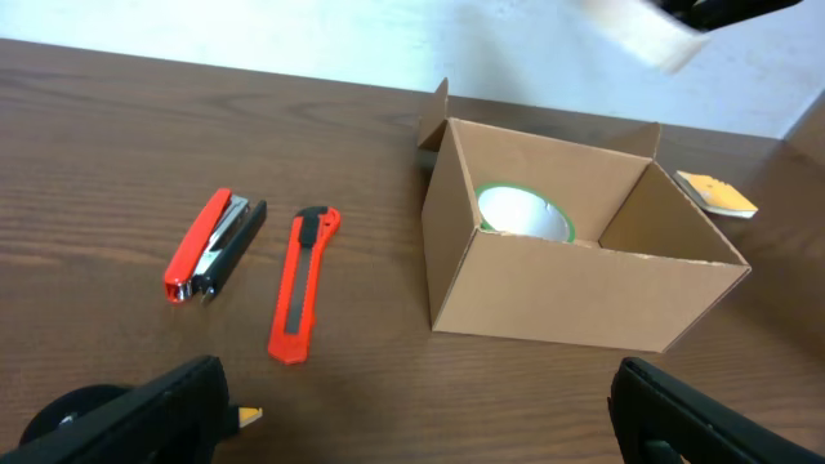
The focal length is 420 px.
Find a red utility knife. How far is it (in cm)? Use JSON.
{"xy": [316, 221], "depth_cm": 34.1}
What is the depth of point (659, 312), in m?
0.294
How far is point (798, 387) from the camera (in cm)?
33.5
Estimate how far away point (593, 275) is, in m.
0.255
